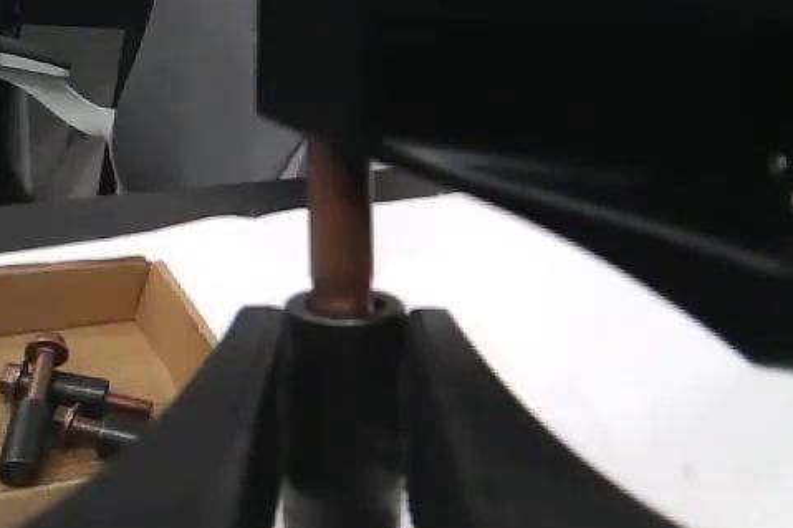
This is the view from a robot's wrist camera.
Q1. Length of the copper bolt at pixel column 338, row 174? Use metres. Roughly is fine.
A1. I'd put the copper bolt at pixel column 338, row 174 at 0.02 m.

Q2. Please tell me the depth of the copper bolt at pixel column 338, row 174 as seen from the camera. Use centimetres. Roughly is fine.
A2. 11 cm.

